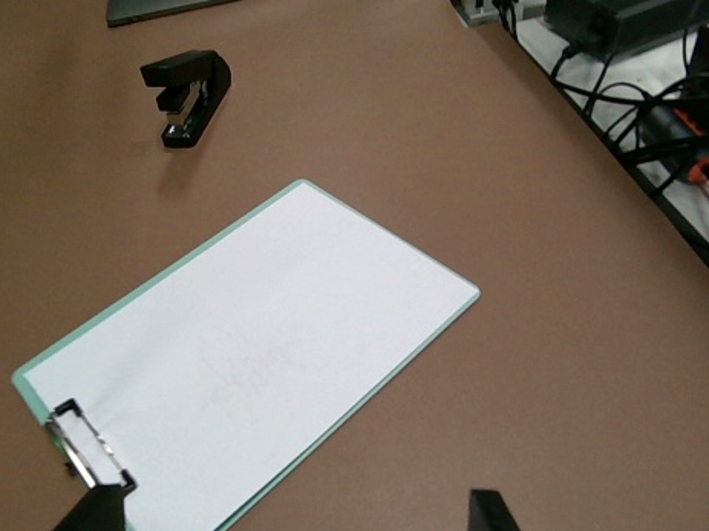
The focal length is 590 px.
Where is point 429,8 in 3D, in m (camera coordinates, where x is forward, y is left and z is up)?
(0.808, -0.100, 0.345)

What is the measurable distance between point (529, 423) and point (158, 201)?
403 millimetres

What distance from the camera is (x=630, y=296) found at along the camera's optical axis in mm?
456

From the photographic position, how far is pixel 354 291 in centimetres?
48.1

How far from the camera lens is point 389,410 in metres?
0.41

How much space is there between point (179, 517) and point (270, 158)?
0.37m

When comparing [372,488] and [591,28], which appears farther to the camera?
[591,28]

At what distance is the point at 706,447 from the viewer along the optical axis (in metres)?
0.37

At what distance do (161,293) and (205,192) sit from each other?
13.2cm

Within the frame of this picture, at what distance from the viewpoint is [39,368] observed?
456 millimetres

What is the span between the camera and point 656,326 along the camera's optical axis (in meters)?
0.43

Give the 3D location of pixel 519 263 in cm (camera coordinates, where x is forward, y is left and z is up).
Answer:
(48.8, -13.5, 0.1)

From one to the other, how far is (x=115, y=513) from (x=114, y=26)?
2.899 ft

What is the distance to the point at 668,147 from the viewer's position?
1.745 feet

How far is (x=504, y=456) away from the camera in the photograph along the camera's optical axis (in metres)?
0.38

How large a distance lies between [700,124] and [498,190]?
0.623 feet

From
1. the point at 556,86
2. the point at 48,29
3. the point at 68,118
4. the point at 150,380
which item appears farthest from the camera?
the point at 48,29

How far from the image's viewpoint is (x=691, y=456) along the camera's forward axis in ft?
1.20

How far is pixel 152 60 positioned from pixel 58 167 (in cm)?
22.6

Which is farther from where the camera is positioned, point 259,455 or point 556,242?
point 556,242

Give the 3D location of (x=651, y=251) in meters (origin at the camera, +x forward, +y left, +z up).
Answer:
(0.484, -0.241, 0.011)

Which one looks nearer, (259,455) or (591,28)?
(259,455)

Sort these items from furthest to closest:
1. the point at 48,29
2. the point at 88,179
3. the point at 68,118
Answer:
the point at 48,29 > the point at 68,118 > the point at 88,179
